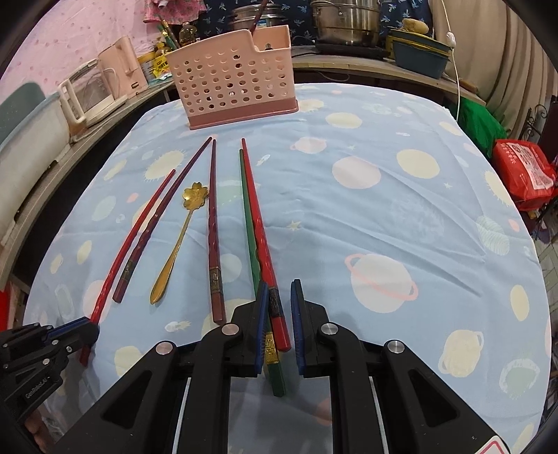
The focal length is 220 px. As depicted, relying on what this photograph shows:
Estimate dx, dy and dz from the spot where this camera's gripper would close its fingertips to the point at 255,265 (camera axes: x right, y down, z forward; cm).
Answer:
(-1.8, -1.6, 1.7)

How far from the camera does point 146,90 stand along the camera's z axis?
478 mm

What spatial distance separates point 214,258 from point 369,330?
0.372 ft

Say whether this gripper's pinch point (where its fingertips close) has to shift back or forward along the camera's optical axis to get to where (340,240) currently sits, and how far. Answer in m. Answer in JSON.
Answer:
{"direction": "forward", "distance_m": 0.021}

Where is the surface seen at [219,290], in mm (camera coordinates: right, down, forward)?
(-39, 36, 133)

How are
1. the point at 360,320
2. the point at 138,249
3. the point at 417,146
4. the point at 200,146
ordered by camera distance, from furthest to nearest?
the point at 200,146 > the point at 417,146 > the point at 138,249 > the point at 360,320

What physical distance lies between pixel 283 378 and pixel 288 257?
0.078 meters

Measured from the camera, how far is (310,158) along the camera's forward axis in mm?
211

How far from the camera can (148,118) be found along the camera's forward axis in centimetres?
42.5

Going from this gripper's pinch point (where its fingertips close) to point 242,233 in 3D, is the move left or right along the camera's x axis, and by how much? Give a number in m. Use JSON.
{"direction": "left", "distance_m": 0.031}

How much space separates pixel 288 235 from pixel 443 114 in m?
0.415

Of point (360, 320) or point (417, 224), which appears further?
point (417, 224)

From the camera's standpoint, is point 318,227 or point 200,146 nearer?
point 318,227

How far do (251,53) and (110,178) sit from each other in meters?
0.297

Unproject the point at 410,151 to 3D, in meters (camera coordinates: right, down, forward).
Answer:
(0.152, -0.098, 0.206)

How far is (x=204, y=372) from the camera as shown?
53 millimetres

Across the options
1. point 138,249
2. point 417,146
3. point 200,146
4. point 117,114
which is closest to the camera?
point 138,249

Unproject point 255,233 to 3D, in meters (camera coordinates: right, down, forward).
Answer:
(-0.018, -0.001, 0.161)

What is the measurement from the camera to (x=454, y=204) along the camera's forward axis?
0.154 m

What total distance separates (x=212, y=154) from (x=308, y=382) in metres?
0.249

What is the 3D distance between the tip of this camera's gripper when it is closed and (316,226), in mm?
58

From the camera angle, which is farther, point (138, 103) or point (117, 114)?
point (138, 103)

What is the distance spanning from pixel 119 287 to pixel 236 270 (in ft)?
0.359

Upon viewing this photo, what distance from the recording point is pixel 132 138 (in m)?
0.369

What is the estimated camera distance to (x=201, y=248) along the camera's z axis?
162 millimetres

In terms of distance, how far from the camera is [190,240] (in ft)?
0.553

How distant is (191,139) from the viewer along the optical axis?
0.286 metres
